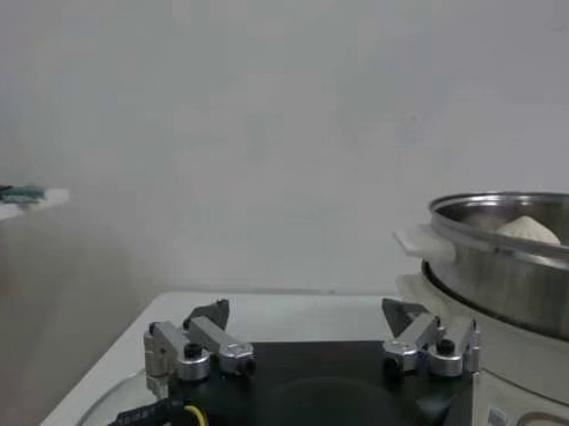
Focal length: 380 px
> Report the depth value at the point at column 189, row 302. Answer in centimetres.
About 68.9 cm.
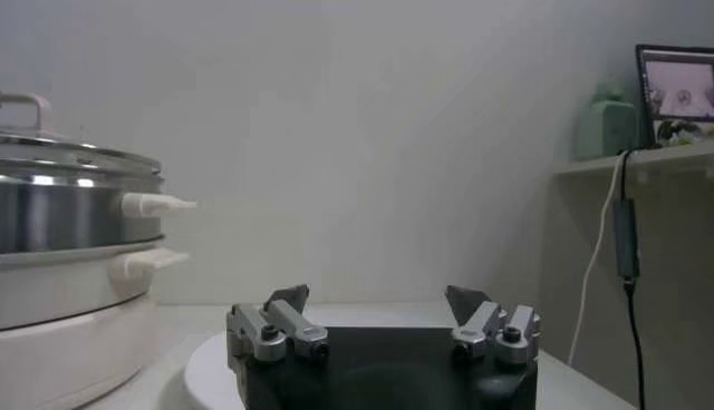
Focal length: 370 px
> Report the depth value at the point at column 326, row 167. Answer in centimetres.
About 73.5 cm.
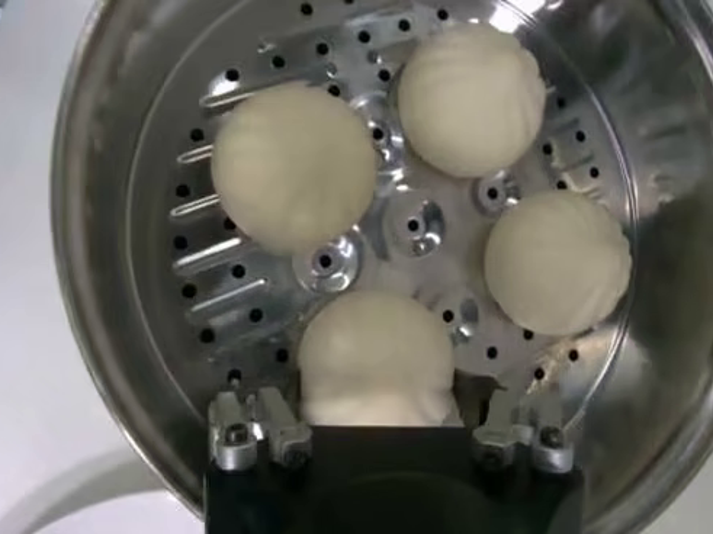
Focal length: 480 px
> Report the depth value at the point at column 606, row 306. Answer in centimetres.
About 22.7 cm.
